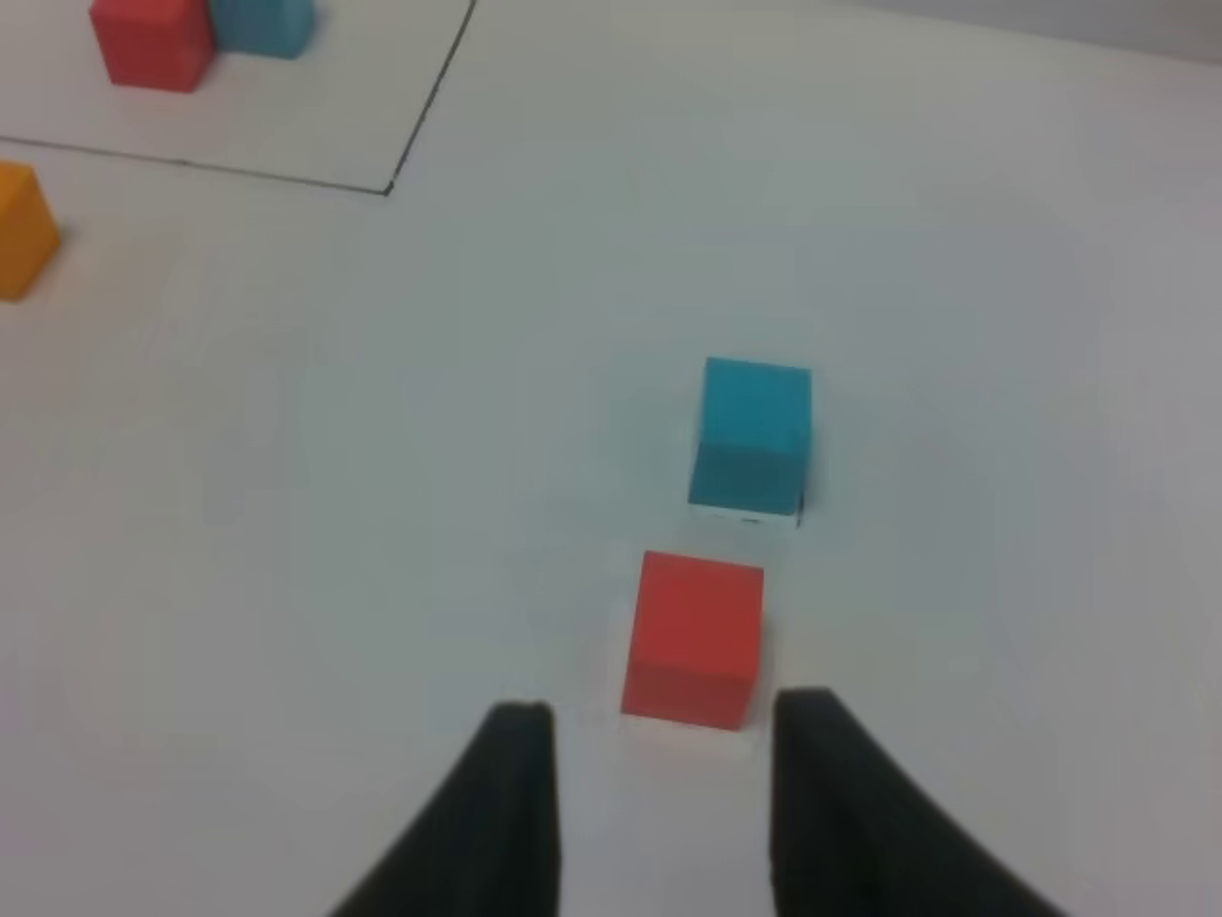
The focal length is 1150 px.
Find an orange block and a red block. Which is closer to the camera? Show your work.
Orange block: at (31, 224), depth ≈ 46.6 cm
Red block: at (694, 658), depth ≈ 34.2 cm
Depths: 34.2 < 46.6
Closer: red block
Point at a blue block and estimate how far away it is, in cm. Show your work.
Location: (757, 438)
Endpoints: (745, 510), (764, 366)
Size in pixels = √((764 − 745)² + (510 − 366)²) = 145 px
True size ≈ 5.3 cm
Depth = focal length × true size ÷ size in pixels = 1150 × 5.3 ÷ 145 = 42.0 cm
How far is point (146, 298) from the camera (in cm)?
47.4
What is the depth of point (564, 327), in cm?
47.8
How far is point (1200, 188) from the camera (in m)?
0.562
